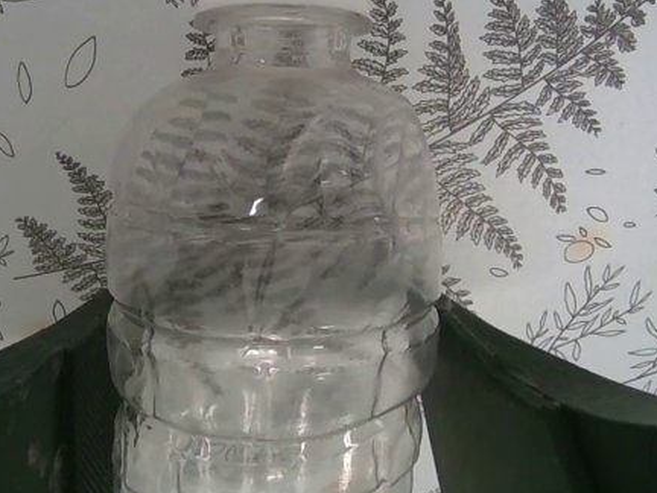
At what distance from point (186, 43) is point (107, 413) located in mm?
79

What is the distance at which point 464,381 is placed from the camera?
0.337 ft

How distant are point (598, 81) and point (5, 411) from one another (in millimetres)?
142

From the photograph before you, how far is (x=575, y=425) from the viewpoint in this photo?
66 millimetres

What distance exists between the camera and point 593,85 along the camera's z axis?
14.7 cm

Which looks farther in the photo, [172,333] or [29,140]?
[29,140]

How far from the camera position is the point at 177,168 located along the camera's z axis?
0.091m

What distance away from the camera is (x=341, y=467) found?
10.1 cm

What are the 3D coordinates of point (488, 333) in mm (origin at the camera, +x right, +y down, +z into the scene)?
(28, 15, 108)

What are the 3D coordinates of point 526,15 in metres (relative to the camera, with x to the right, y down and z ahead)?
(0.045, -0.053, 0.137)

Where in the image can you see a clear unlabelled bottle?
[269, 201]

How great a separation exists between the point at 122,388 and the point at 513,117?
0.353 feet

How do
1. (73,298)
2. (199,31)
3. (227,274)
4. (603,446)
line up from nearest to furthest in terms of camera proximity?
(603,446) < (227,274) < (199,31) < (73,298)

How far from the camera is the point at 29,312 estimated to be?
0.146m

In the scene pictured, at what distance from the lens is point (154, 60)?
12.7 centimetres

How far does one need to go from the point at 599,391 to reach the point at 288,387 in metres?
0.044

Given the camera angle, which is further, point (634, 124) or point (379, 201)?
point (634, 124)

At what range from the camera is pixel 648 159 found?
158 millimetres
